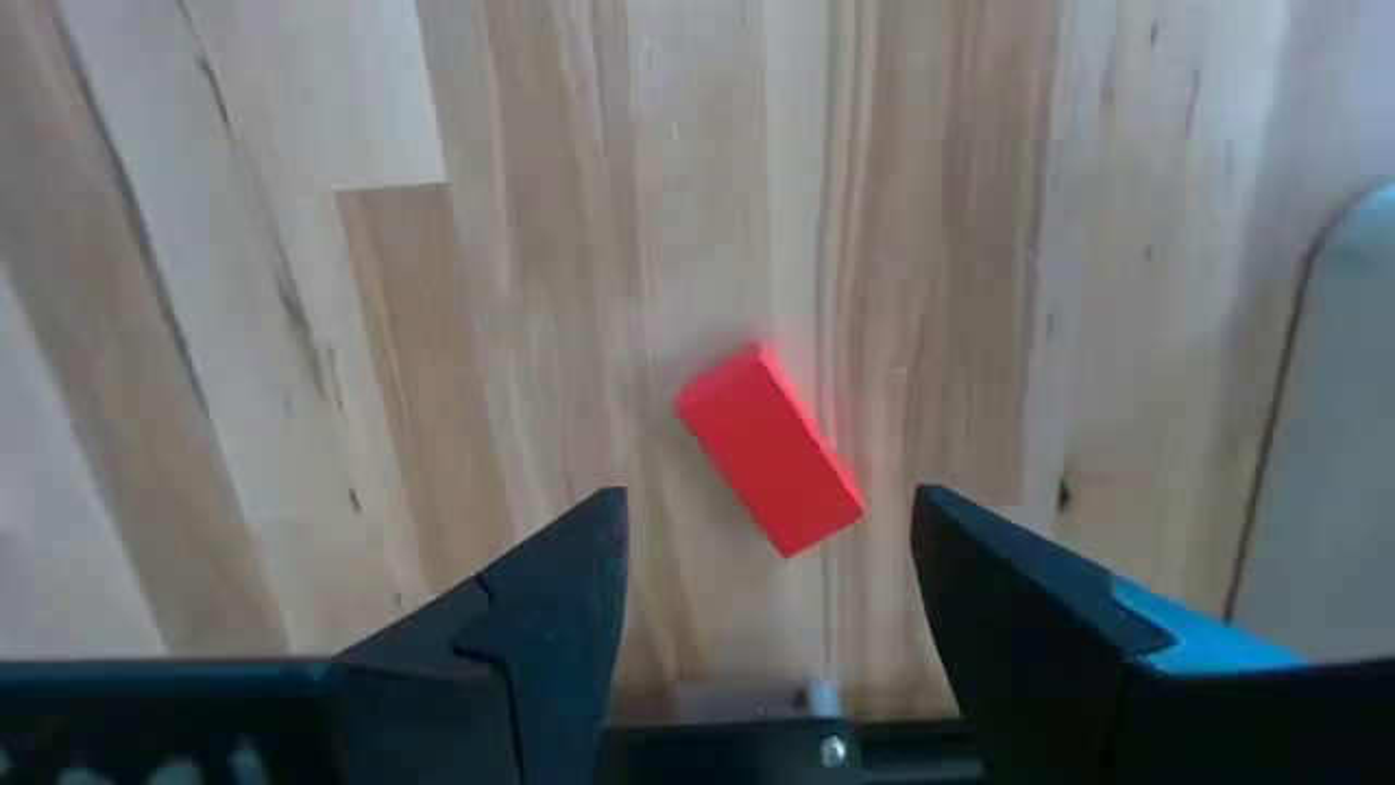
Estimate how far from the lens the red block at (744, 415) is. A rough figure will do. around 210 millimeters
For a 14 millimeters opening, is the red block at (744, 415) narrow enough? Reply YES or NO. NO
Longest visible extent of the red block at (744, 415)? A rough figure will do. around 63 millimeters
